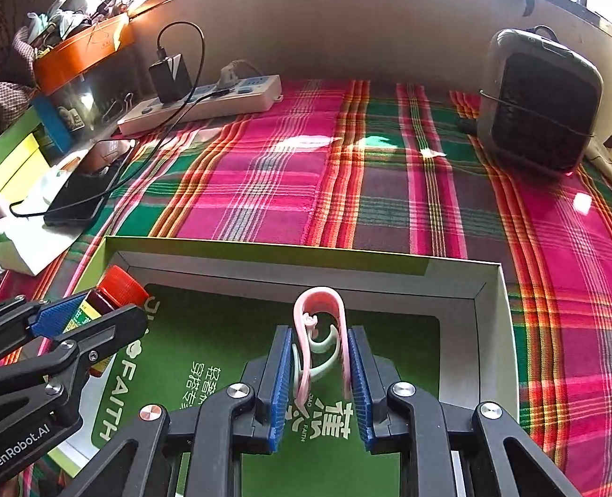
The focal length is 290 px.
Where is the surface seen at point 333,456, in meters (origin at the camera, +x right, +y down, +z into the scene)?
(0.012, 0.093, 0.105)

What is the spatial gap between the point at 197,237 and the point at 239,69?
291 mm

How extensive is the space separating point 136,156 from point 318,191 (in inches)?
10.07

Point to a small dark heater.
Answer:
(540, 97)

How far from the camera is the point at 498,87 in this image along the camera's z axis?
0.582 ft

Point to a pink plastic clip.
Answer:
(321,318)

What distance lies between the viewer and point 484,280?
12.7 centimetres

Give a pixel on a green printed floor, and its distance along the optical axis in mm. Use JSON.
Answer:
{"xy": [224, 332], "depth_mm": 150}

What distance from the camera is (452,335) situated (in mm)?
132

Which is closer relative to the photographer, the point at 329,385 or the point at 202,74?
the point at 329,385

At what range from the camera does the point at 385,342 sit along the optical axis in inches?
5.37

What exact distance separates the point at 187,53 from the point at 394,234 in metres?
0.51

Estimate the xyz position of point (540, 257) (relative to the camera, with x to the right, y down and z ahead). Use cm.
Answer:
(16.6, 0.4, 15.6)

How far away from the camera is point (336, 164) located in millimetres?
235

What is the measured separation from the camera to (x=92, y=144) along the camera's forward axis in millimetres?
396

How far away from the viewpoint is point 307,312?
12.5 centimetres

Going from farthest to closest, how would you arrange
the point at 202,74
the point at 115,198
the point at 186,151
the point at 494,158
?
the point at 202,74
the point at 186,151
the point at 115,198
the point at 494,158

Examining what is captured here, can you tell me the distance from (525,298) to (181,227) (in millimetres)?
246

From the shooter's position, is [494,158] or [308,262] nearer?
[308,262]

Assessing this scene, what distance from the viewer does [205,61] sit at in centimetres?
42.7
